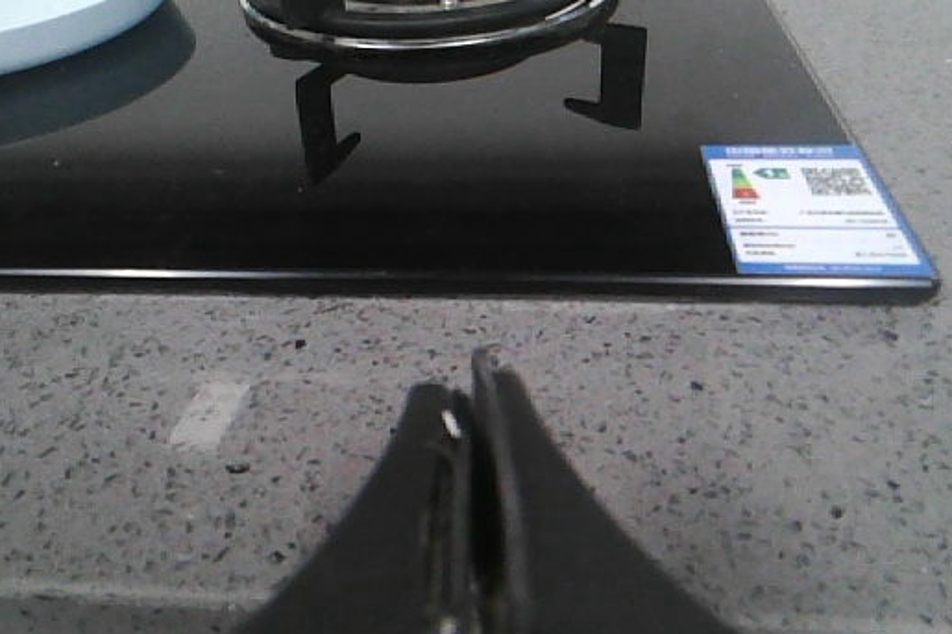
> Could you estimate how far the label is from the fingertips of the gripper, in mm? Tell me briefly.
Straight-line range from the fingertips to the label: 164 mm.
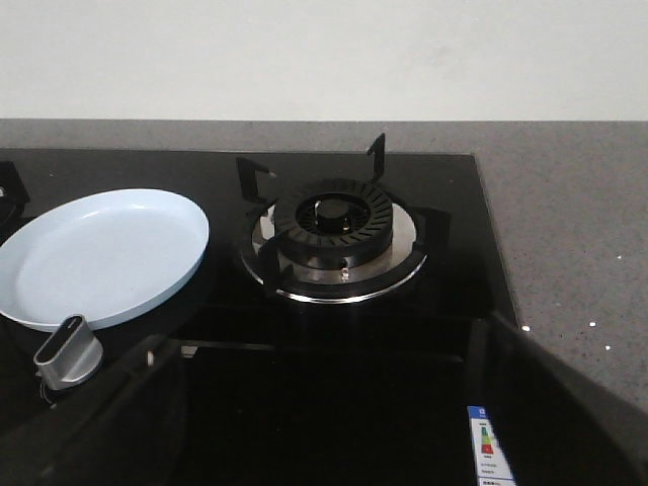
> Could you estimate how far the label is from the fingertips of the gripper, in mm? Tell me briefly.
Straight-line range from the fingertips to the label: 228 mm.
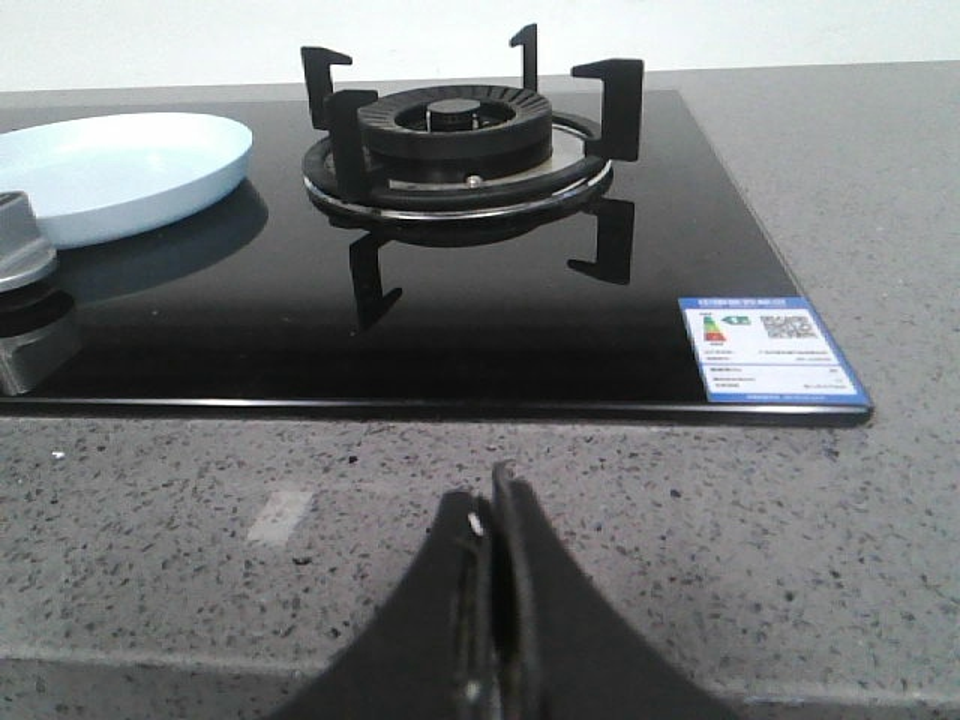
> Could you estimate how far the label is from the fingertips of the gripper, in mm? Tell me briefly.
Straight-line range from the fingertips to the label: 164 mm.
